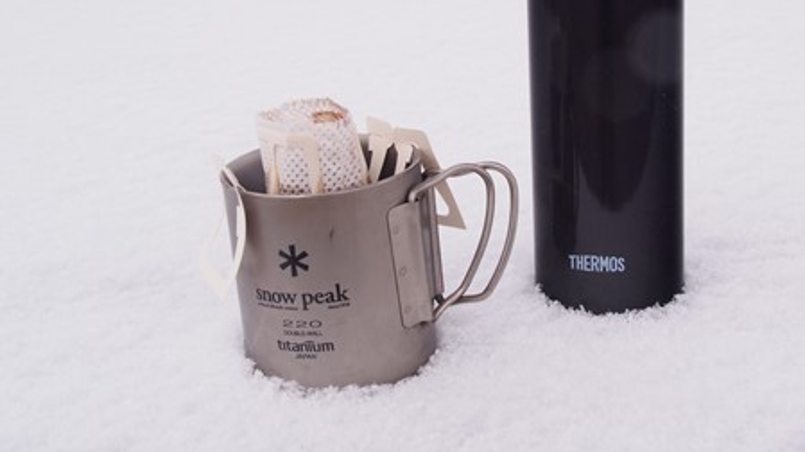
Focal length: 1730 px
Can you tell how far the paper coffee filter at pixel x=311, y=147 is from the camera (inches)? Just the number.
24.1

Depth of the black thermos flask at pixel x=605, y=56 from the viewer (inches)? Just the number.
25.6

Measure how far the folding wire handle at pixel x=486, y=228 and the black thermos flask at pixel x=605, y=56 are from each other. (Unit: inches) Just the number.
3.1

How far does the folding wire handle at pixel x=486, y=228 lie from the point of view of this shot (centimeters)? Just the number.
64.0

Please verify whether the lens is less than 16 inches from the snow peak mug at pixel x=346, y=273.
no

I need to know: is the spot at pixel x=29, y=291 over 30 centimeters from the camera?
yes

